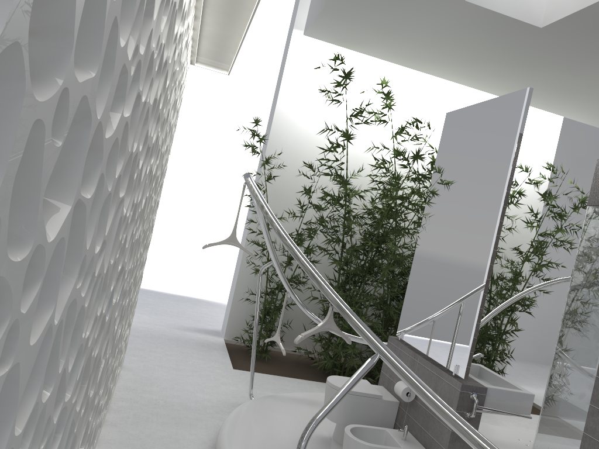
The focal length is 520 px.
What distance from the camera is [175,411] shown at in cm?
440

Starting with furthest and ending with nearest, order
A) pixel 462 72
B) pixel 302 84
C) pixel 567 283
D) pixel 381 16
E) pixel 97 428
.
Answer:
1. pixel 567 283
2. pixel 302 84
3. pixel 462 72
4. pixel 381 16
5. pixel 97 428

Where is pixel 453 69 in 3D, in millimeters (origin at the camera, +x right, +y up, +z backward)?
(1855, 1869, -6266)

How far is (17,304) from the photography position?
682 millimetres

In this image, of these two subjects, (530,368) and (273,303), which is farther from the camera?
(530,368)

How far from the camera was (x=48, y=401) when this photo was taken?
111 cm

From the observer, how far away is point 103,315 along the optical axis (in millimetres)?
1935

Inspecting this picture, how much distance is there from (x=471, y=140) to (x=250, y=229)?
354cm

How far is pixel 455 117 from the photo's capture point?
14.2 ft

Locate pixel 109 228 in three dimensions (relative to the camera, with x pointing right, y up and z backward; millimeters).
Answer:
(-549, -13, -1495)

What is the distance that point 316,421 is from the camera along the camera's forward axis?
218 centimetres

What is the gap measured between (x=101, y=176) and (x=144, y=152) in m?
1.01

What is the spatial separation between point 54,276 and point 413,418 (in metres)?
3.46

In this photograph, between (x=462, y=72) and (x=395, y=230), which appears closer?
(x=462, y=72)

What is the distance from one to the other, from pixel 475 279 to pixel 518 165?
14.9 ft

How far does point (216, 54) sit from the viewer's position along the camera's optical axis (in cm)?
485

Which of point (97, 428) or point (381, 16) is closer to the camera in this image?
point (97, 428)

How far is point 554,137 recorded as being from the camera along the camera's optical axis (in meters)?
8.16

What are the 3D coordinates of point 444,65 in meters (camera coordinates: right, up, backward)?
(1.73, 1.90, -6.20)

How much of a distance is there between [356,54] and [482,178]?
422 centimetres

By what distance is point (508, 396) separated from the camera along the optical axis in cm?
349

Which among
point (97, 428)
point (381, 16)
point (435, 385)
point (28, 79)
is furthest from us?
point (381, 16)

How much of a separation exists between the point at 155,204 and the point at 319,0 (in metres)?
3.02
